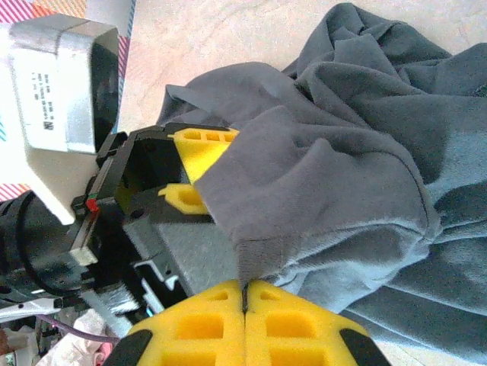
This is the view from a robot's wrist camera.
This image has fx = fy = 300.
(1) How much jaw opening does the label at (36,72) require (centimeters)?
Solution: approx. 1.5 centimeters
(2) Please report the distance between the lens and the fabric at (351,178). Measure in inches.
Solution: approx. 5.4 inches
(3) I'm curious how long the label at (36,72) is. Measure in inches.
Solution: approx. 1.4 inches
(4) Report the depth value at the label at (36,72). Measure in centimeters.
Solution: approx. 9.7 centimeters
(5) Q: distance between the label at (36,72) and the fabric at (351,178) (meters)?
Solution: approx. 0.129 meters
